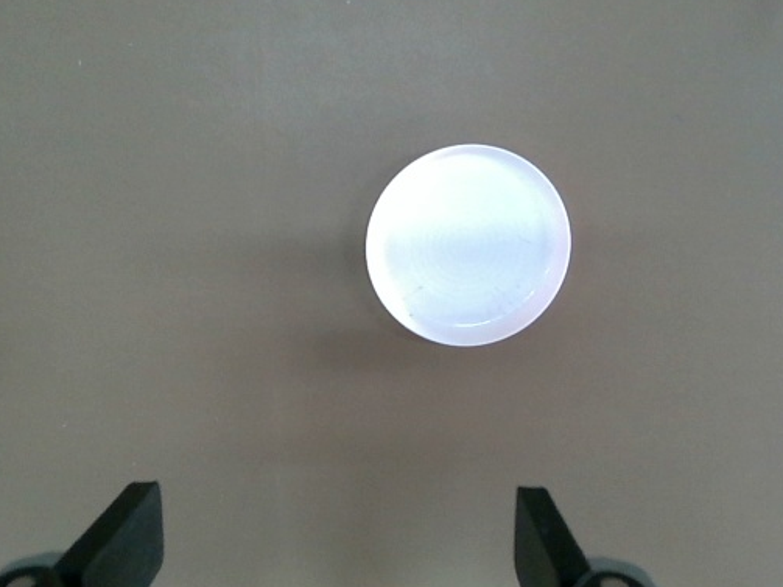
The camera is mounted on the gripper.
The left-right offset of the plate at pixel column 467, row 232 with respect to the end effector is 9.2 cm to the right.
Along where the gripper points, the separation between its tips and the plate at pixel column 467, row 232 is 39.9 cm.
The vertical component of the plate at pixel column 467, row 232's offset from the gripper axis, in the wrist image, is 5.8 cm up.
